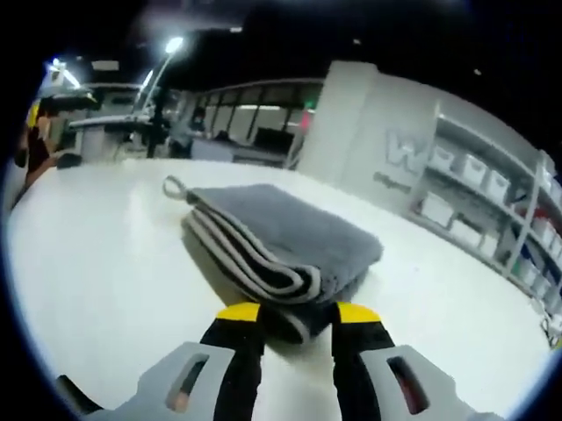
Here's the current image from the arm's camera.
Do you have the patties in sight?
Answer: No.
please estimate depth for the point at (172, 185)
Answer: I'd estimate 293 mm.
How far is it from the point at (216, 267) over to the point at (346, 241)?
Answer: roughly 116 mm
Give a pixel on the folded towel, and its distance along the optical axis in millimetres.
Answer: (285, 242), 131 mm
